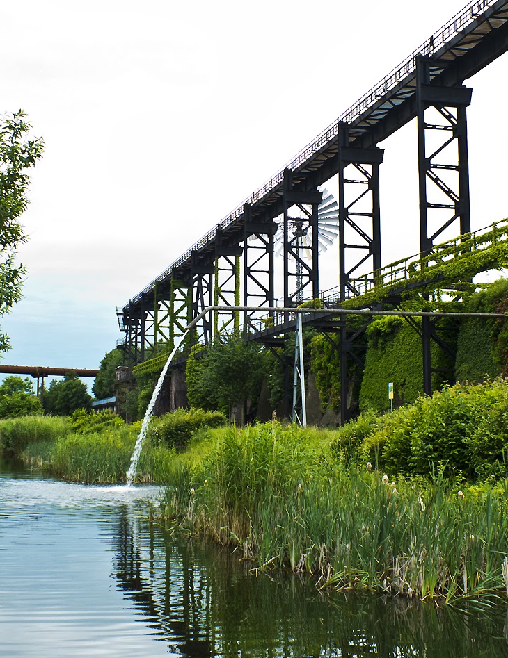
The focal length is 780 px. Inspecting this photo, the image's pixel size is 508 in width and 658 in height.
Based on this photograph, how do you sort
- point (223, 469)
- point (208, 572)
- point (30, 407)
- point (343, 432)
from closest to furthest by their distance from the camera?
point (208, 572)
point (223, 469)
point (343, 432)
point (30, 407)

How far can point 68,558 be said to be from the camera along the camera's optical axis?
1139 cm

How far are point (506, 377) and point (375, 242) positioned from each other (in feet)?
50.2

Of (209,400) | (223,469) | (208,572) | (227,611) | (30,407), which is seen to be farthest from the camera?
(30,407)

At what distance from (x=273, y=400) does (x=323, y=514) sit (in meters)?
34.2

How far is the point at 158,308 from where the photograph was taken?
77421 millimetres

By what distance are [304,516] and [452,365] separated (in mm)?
21131

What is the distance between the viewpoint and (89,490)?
21412 millimetres

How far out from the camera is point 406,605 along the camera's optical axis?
8.45 metres

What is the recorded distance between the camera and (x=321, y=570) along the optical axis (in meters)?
9.77

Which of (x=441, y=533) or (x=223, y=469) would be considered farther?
(x=223, y=469)

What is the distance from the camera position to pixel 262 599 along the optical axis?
29.3 ft

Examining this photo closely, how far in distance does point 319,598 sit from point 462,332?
21.4m

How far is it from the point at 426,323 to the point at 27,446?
2001 cm

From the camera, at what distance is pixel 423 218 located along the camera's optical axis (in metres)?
32.3

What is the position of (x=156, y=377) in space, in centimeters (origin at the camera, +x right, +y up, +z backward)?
(-823, -413, -6626)

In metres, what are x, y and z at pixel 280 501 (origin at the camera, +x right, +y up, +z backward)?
(0.36, -2.40, -10.88)

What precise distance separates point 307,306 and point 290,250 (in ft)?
22.7

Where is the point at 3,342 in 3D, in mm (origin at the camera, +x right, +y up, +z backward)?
(-3724, -206, -11617)

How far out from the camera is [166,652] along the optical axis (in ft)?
22.5

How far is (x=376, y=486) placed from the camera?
9.77m

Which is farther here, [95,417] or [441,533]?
[95,417]

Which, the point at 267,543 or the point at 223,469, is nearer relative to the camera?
the point at 267,543
